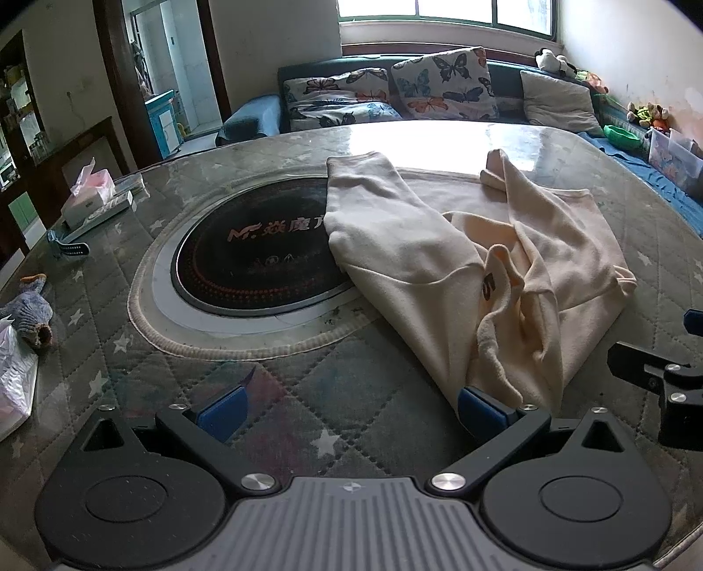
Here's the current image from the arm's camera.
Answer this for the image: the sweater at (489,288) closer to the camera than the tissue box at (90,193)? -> yes
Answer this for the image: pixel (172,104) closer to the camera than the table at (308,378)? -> no
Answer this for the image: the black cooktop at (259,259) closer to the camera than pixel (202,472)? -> no
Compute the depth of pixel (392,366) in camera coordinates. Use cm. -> 19.5 centimeters
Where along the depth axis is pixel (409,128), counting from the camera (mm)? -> 522 millimeters
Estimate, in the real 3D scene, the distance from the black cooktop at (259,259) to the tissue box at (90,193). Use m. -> 0.437 meters
